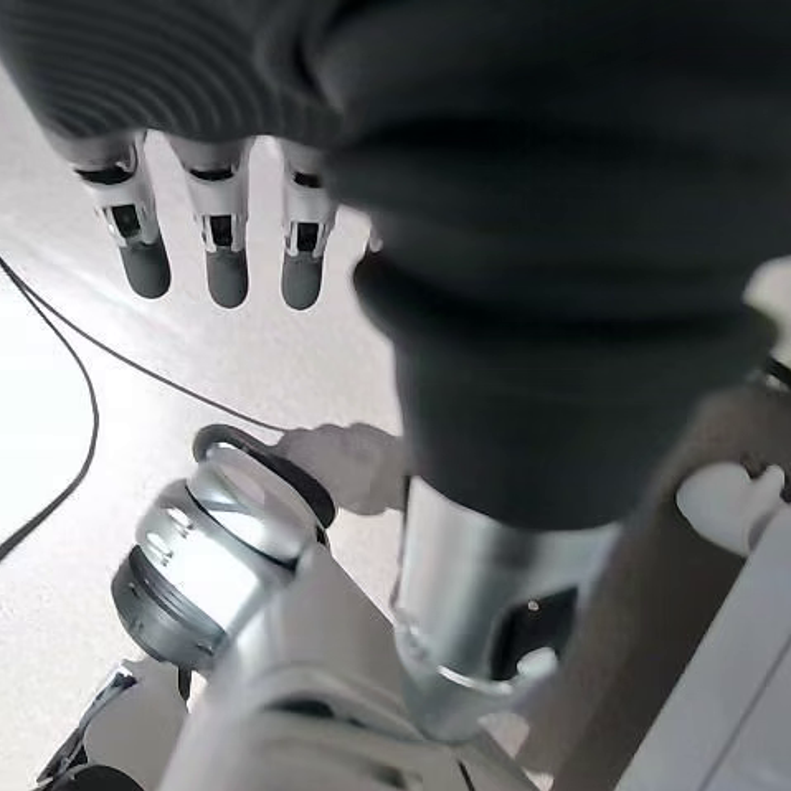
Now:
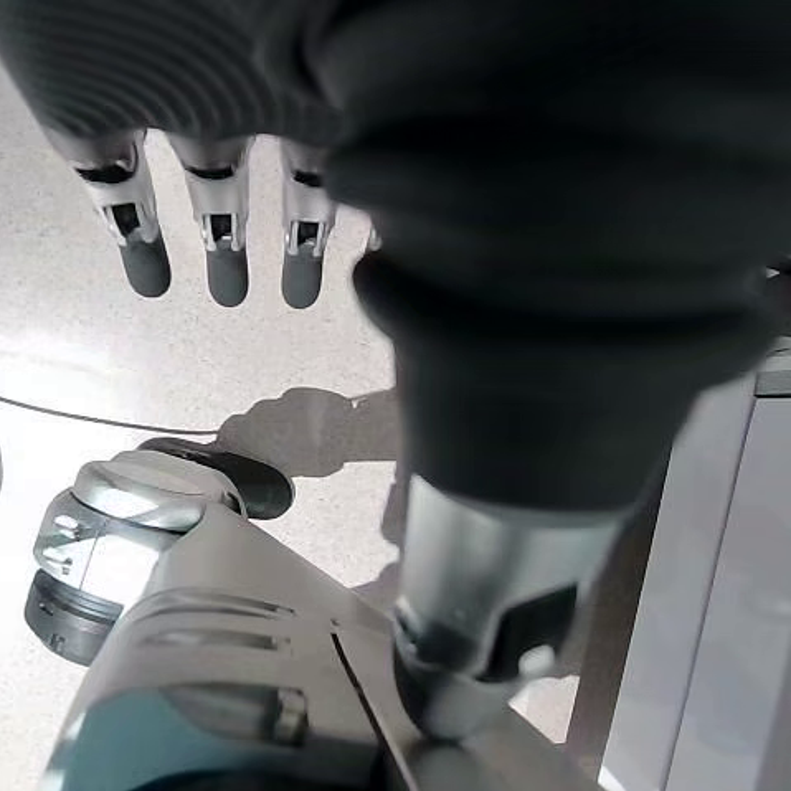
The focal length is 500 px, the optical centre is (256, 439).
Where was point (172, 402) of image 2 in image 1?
[251, 396]
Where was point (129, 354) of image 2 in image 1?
[225, 338]
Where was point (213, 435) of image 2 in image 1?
[280, 440]
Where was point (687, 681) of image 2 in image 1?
out of view
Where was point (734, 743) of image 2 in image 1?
out of view
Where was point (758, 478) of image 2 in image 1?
out of view
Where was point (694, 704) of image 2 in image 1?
out of view
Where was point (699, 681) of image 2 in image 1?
out of view
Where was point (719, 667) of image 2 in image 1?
out of view
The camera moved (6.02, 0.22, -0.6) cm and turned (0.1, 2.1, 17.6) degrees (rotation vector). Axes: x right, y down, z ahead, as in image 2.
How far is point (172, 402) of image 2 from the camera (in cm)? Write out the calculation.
In image 1: (251, 396)
Lens distortion: small
With the camera's turn undone = (251, 396) rotated by (-0.1, -2.1, -17.6) degrees = (220, 403)
Parallax in x = 220 - 172 = 48 px
Pixels from centre = 220 - 256 = -36 px
Depth = (focal length * move right - pixels from centre * move ahead) / parallax = (500 * 6.02 - (-36) * (-0.6)) / 48 = (3010 - 21.6) / 48 = 2988.4 / 48 = 62.3 cm
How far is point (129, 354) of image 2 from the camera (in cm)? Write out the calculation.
In image 1: (225, 338)
Lens distortion: small
With the camera's turn undone = (225, 338) rotated by (-0.1, -2.1, -17.6) degrees = (178, 355)
Parallax in x = 178 - 129 = 49 px
Pixels from centre = 178 - 256 = -78 px
Depth = (focal length * move right - pixels from centre * move ahead) / parallax = (500 * 6.02 - (-78) * (-0.6)) / 49 = (3010 - 46.8) / 49 = 2963.2 / 49 = 60.5 cm
